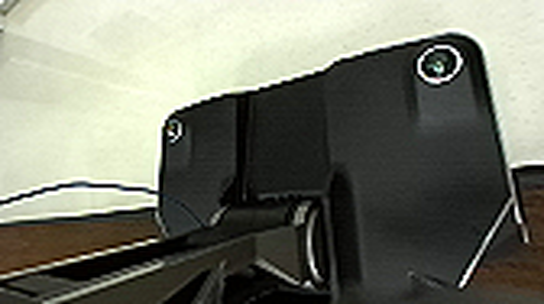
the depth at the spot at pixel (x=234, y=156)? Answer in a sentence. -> The z-distance from the camera to the spot at pixel (x=234, y=156) is 59.0 cm.
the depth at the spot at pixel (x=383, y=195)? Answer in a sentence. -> The z-distance from the camera to the spot at pixel (x=383, y=195) is 43.7 cm.
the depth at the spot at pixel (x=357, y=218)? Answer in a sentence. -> The z-distance from the camera to the spot at pixel (x=357, y=218) is 44.5 cm.
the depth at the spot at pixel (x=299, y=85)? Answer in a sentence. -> The z-distance from the camera to the spot at pixel (x=299, y=85) is 59.6 cm.
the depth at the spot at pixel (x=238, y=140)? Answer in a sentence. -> The z-distance from the camera to the spot at pixel (x=238, y=140) is 60.0 cm.
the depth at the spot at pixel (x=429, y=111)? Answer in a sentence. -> The z-distance from the camera to the spot at pixel (x=429, y=111) is 43.1 cm.
